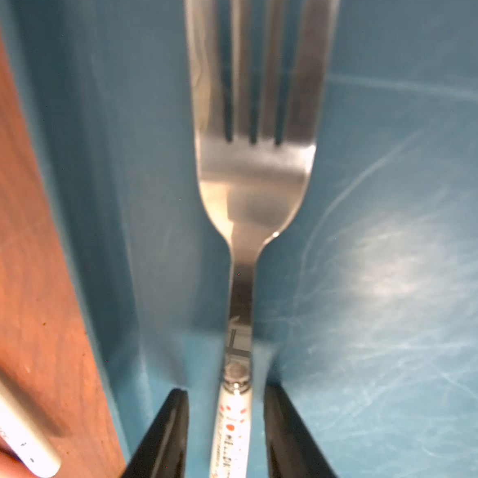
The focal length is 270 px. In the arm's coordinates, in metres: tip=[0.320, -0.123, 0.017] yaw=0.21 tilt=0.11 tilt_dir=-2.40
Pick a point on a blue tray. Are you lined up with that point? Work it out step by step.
Blue tray: pixel (437, 284)
Going straight down, the gripper lands at: (231, 390)
Offset right in the picture ≈ 0.049 m
Offset up in the picture ≈ 0.050 m
Picture right, in the arm's axes = (cos(yaw), sin(yaw)) = (cos(0.21), sin(0.21)) = (0.978, 0.208)
Picture up, in the arm's axes = (-sin(yaw), cos(yaw)) = (-0.208, 0.978)
Move = offset right · picture right + offset up · picture up = 0.049 · (0.978, 0.208) + 0.050 · (-0.208, 0.978) = (0.038, 0.059) m
New position = tip + move = (0.320, -0.123) + (0.038, 0.059) = (0.358, -0.064) m
Length of the move = √(0.038² + 0.059²) = 0.070 m
Lined up (within 0.02 m)? 0.070 ≥ 0.02, so no
